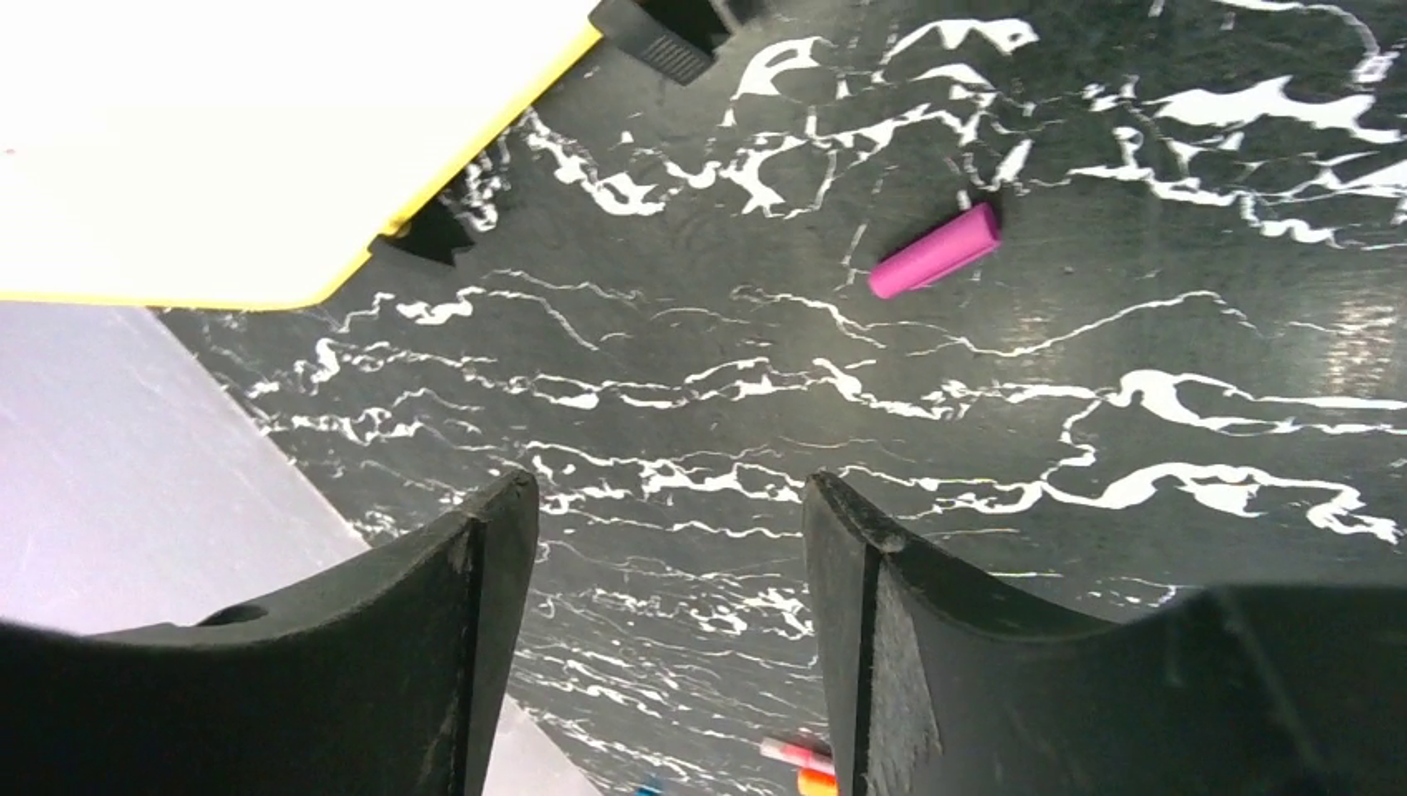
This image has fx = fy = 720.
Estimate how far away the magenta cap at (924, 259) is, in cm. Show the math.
True size ≈ 4.1 cm
Endpoints: (872, 288), (995, 222)
Size in the image = √((995 - 872)² + (288 - 222)²) = 140 px
Distance = focal length · true size / size in the image = 720 · 4.1 / 140 = 21.1 cm
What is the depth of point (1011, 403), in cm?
24.5
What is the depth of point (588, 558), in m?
0.47
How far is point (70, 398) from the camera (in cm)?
47.2
